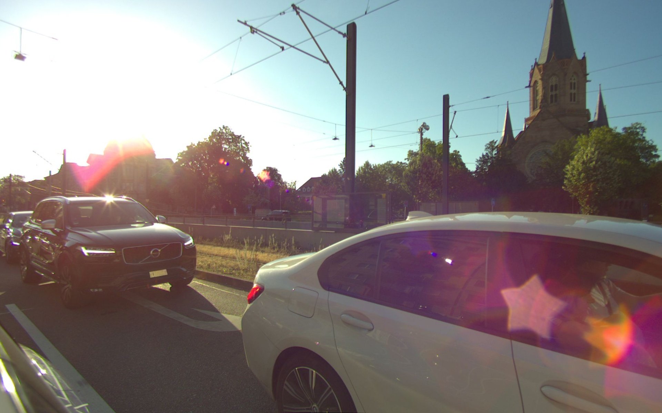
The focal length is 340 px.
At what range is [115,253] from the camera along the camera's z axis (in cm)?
511

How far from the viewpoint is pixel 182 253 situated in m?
5.83

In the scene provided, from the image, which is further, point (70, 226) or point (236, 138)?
point (236, 138)

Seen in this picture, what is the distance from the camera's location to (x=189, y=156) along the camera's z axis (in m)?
76.5

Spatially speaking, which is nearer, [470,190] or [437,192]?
[437,192]

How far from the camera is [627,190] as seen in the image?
152ft

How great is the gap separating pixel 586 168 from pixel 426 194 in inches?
514

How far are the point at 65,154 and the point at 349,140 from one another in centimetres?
3619

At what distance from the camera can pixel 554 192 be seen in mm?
57710

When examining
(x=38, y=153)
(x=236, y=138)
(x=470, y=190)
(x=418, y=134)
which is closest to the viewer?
(x=38, y=153)

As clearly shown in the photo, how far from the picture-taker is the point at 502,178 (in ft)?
201

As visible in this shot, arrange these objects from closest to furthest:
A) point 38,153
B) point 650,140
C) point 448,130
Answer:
point 448,130 → point 38,153 → point 650,140

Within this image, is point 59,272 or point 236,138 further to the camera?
point 236,138

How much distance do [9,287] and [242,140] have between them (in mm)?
74641

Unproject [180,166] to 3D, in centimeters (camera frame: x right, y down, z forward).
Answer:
(-3378, -874, 7983)

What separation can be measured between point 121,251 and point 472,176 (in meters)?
69.4

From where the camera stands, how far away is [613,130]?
53.9 metres

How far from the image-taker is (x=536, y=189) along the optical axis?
6008 centimetres

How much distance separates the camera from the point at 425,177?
34.5m

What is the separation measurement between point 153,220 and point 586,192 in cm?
3069

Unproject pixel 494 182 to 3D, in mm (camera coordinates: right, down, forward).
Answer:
(30280, -3932, 61633)

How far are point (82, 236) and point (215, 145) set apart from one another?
7133cm

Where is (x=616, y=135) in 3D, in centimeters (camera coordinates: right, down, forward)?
(4251, -990, 5026)
